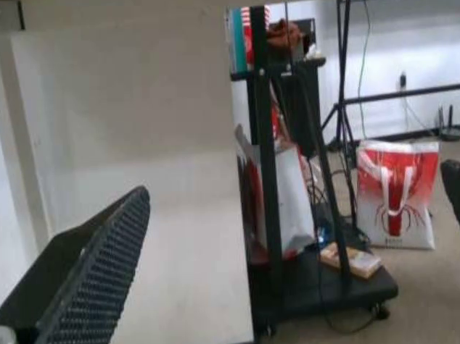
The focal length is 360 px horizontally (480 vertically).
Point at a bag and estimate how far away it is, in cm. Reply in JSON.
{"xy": [395, 171], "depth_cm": 133.2}
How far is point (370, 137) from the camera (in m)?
3.038
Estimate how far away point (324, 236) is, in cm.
129.7
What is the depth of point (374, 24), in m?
2.922
